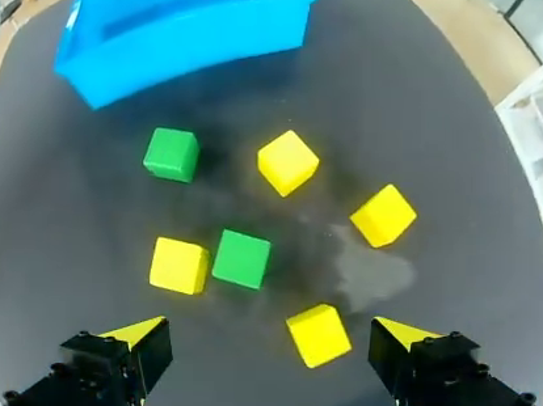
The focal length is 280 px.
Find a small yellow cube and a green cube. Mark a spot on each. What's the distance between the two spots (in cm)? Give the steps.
Small yellow cube: pixel (386, 215), depth ~ 17.3 cm
Green cube: pixel (240, 261), depth ~ 16.1 cm
Difference in the image plane ~ 9.7 cm
Depth difference = 17.3 - 16.1 = 1.2 cm
Total distance = sqrt(difference in the image plane**2 + depth difference**2) = sqrt(9.7**2 + 1.2**2) = 9.8 cm
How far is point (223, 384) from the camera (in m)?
0.17
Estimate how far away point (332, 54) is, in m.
0.23
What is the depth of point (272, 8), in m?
0.17
